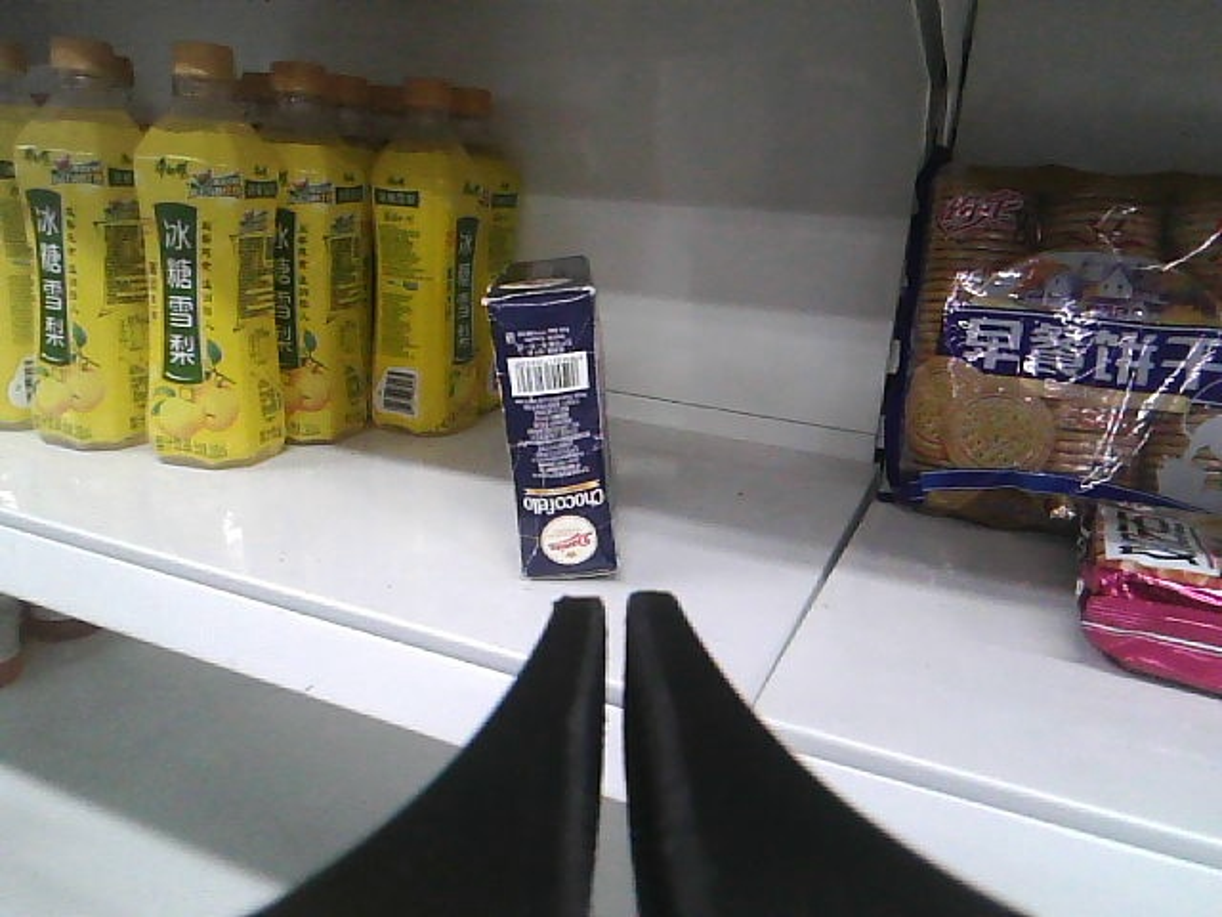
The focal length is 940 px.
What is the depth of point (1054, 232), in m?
0.496
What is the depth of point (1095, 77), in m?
0.532
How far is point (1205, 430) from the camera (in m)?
0.442
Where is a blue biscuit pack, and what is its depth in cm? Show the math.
Position in the image: (541, 304)
Endpoints: (506, 424), (603, 414)
Apparent size = √((603 - 506)² + (424 - 414)²) = 98 px
Actual size ≈ 3.9 cm
Distance from the camera = focal length · actual size / apparent size = 940 · 3.9 / 98 = 37.4 cm
